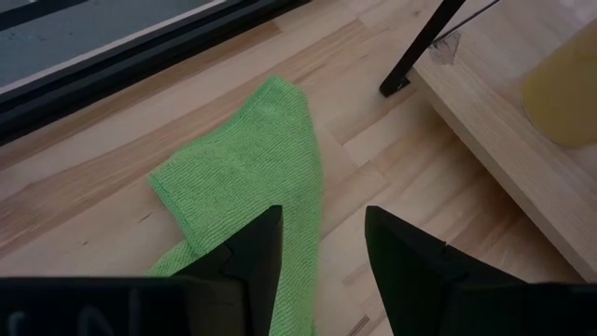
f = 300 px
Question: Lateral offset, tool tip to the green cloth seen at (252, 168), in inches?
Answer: Left: 1.7 in.

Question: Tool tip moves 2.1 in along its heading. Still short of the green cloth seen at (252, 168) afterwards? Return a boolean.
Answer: True

